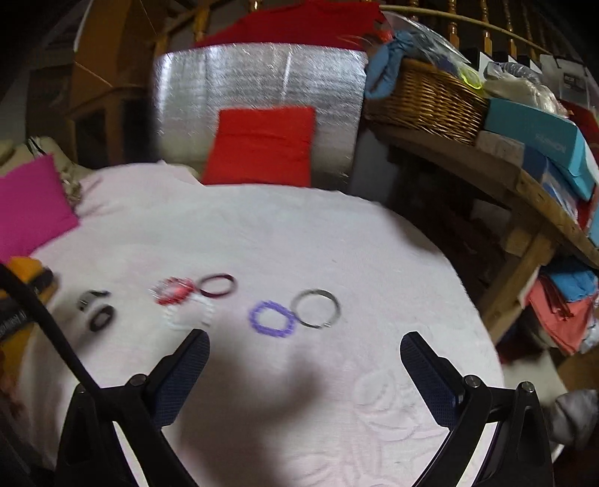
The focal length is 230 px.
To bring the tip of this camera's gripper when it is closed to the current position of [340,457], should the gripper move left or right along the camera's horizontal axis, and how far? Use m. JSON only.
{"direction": "right", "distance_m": 0.033}

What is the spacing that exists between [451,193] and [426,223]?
0.18 m

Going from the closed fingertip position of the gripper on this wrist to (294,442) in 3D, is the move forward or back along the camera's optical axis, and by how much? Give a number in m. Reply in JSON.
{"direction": "forward", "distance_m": 0.033}

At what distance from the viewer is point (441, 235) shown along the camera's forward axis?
30.19 inches

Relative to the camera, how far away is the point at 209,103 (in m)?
0.79

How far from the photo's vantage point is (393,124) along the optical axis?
2.001 ft

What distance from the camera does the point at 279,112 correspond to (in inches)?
31.42

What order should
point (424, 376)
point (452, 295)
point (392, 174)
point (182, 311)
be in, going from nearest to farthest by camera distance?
point (424, 376) → point (182, 311) → point (452, 295) → point (392, 174)

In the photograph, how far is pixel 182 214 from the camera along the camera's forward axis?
479 mm

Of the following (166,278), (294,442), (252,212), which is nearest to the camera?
(294,442)

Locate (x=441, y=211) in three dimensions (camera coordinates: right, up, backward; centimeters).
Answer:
(53.5, 20.1, -75.9)

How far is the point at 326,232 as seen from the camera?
463 millimetres

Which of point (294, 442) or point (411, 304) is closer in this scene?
point (294, 442)

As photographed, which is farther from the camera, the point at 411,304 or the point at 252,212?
the point at 252,212

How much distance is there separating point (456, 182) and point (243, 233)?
78.1cm

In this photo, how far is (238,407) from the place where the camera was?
183mm

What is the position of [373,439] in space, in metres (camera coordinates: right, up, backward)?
(0.069, -0.171, -0.168)

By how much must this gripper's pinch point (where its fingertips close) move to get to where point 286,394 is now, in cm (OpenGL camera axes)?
(-1.8, -9.3, -7.3)

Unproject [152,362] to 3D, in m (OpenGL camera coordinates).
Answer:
(-0.167, -0.110, -0.199)

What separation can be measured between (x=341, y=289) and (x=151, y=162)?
1.18 metres

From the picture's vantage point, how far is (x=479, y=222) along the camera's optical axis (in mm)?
578

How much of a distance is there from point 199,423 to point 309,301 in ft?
0.69

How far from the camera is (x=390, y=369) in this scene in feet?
0.77

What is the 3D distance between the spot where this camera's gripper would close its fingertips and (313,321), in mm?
160

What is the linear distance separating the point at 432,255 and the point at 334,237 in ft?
0.75

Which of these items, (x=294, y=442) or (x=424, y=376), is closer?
(x=424, y=376)

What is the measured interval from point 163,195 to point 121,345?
505 millimetres
